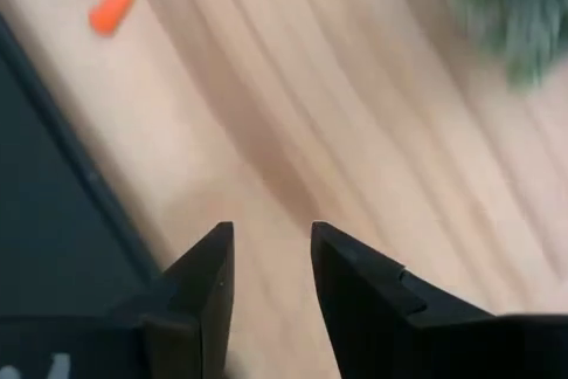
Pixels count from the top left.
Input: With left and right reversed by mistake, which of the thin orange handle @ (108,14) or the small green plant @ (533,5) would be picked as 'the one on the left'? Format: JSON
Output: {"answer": "the small green plant"}
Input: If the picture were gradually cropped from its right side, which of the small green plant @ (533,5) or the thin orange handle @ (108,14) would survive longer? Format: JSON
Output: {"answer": "the thin orange handle"}
